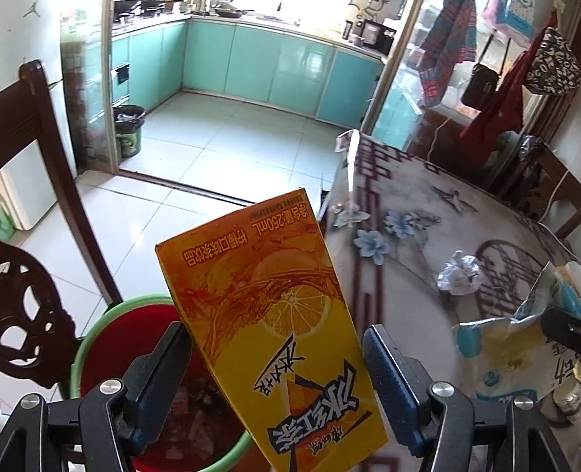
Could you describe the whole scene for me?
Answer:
A gripper with black fingers holds up an orange and yellow drink carton beside a table with a patterned cover. Behind it is a kitchen with pale green cabinets and a white tiled floor, partly set off by a sliding-door frame. A dark wooden chair and a red tub with a green rim are on the left, and bags and cloths hang at the upper right.
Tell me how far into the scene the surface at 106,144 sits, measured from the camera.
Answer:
4.5 feet
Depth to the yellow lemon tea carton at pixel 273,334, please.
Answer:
0.3 feet
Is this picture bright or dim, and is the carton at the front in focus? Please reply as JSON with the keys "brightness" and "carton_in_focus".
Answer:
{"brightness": "bright", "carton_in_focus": true}
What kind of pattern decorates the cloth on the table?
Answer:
It has a floral pattern, with pale blue-grey flowers on a brownish background.
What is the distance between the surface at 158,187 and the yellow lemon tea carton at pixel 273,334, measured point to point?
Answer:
5.2 feet
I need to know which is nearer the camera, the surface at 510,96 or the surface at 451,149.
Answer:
The surface at 510,96
